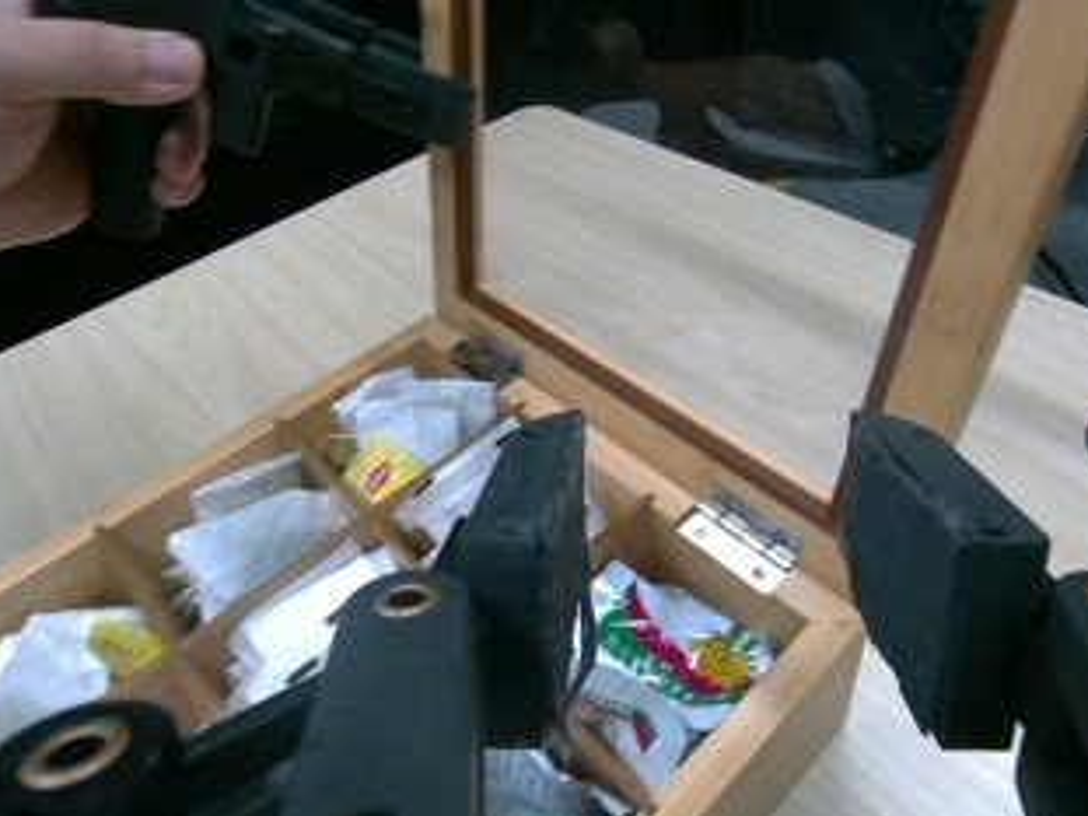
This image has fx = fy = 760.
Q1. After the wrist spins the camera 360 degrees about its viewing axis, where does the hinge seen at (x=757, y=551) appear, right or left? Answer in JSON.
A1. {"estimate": "right"}

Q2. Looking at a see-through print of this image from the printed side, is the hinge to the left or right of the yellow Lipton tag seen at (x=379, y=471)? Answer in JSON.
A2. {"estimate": "right"}

